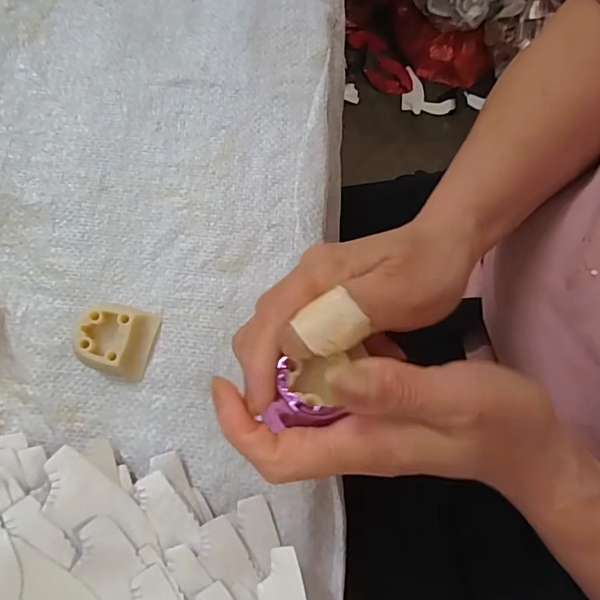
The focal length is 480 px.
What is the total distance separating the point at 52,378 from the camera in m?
0.26

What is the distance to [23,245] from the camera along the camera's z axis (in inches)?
10.99

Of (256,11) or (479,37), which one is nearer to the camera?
(256,11)

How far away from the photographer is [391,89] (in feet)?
3.75

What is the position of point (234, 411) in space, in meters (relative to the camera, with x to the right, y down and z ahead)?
(-0.025, 0.041, 0.177)

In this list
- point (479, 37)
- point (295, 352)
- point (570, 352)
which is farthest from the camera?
point (479, 37)

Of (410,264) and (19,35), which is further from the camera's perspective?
(19,35)

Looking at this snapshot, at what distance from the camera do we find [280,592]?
23.2 centimetres

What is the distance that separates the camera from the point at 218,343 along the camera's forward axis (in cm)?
27.3

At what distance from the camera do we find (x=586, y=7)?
0.878 ft

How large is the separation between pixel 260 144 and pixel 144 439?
0.19 meters

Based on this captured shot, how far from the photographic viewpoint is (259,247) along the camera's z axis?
28.8 centimetres

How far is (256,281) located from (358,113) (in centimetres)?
95.8

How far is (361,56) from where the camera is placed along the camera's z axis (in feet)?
3.72

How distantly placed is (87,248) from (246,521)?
0.593ft

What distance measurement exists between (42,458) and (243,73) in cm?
26.1

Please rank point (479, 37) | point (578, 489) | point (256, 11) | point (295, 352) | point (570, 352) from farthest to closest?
point (479, 37)
point (256, 11)
point (570, 352)
point (578, 489)
point (295, 352)

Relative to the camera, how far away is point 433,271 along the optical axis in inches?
7.84

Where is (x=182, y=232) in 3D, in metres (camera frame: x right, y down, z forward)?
(-0.074, -0.042, 0.288)

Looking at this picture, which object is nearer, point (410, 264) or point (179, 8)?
point (410, 264)

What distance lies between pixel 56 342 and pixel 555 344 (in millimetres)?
275

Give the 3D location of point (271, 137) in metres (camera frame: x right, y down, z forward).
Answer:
(-0.020, -0.107, 0.306)

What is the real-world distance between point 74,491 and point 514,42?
1.18m
